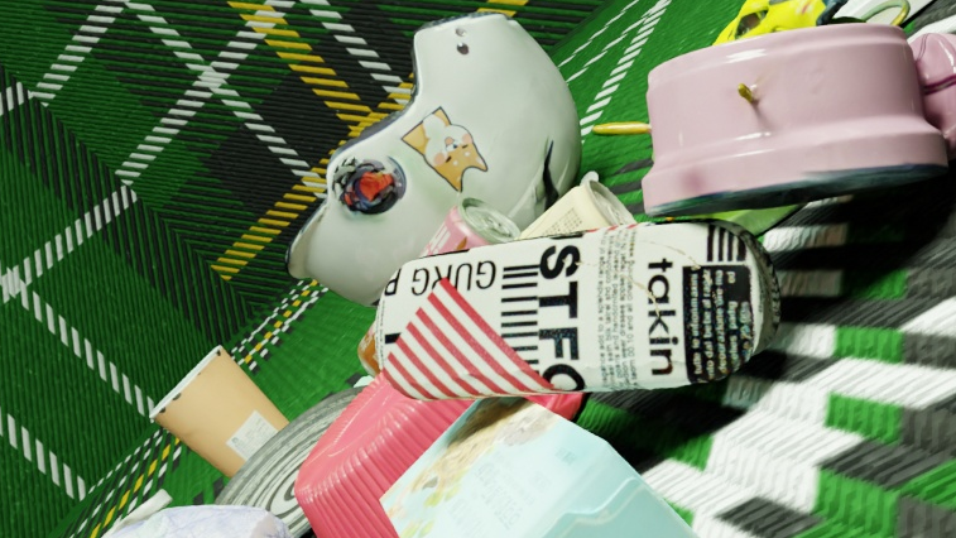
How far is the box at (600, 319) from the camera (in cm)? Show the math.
Opposite edges: (373, 324), (779, 301)
Actual size ≈ 16.7 cm
Apparent size = √((779 - 373)² + (324 - 301)²) = 407 px
Focal length ≈ 1160 px
Depth = focal length · actual size / apparent size = 1160 · 16.7 / 407 = 47.6 cm
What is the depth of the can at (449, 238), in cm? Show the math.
Opposite edges: (357, 353), (501, 212)
Actual size ≈ 14.7 cm
Apparent size = √((501 - 357)² + (353 - 212)²) = 202 px
Depth = focal length · actual size / apparent size = 1160 · 14.7 / 202 = 84.4 cm
